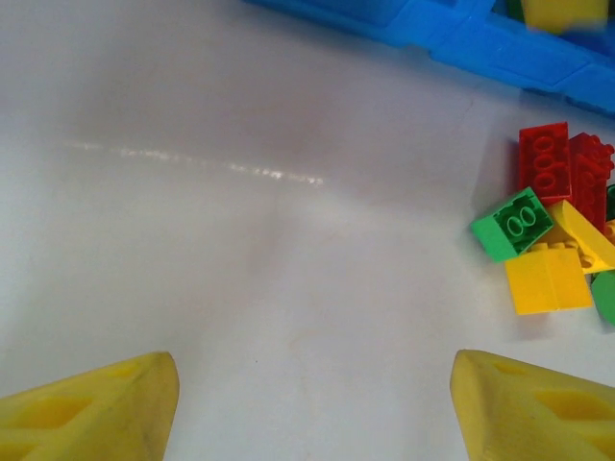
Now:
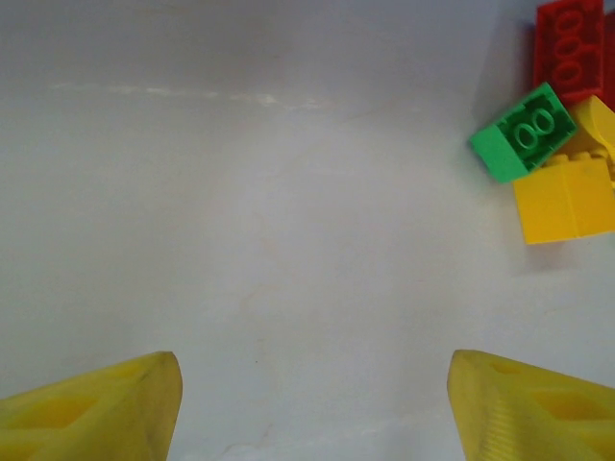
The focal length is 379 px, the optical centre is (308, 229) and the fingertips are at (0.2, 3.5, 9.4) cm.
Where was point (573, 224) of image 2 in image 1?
[554, 299]
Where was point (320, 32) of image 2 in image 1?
[357, 135]
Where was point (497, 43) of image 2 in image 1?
[490, 154]
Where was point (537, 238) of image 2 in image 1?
[526, 309]
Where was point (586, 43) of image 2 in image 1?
[557, 161]
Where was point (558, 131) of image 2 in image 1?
[539, 224]
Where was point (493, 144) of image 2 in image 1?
[489, 230]
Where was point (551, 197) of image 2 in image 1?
[535, 276]
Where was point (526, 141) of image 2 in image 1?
[514, 230]
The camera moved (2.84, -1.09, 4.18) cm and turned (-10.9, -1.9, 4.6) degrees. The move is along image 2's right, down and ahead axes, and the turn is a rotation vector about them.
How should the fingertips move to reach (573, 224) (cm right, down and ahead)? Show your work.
In image 1: (554, 299)
Lens distortion: small
Corrected for the turn = (554, 299) rotated by (10.9, 1.9, -4.6) degrees = (571, 206)
Parallax in y = 206 - 224 = -18 px
Pixels from centre = 206 - 229 = -23 px
Depth = (focal length * move down - pixels from centre * move ahead) / parallax = (379 * (-1.09) - (-23) * 4.18) / (-18) = (-413.11 - (-96.14)) / (-18) = -316.97 / (-18) = 17.6 cm
Right of the camera ~ 12.5 cm
Down from the camera ~ -0.3 cm
Offset = (right, down, depth) - fingertips = (12.5, -0.3, 17.6) - (0.2, 3.5, 9.4) = (12.3, -3.8, 8.2) cm
Between the fingers? no
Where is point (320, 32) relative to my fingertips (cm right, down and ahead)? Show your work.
In image 1: (357, 135)
Lens distortion: small
Corrected for the turn = (357, 135) rotated by (10.9, 1.9, -4.6) degrees = (362, 48)
Parallax in x = 362 - 320 = 42 px
Pixels from centre = 362 - 308 = 54 px
Depth = (focal length * move right - pixels from centre * move ahead) / parallax = (379 * 2.84 - 54 * 4.18) / 42 = (1076.36 - 225.72) / 42 = 850.64 / 42 = 20.3 cm
Right of the camera ~ 0.7 cm
Down from the camera ~ -10.7 cm
Offset = (right, down, depth) - fingertips = (0.7, -10.7, 20.3) - (0.2, 3.5, 9.4) = (0.5, -14.2, 10.9) cm
Between the fingers? no
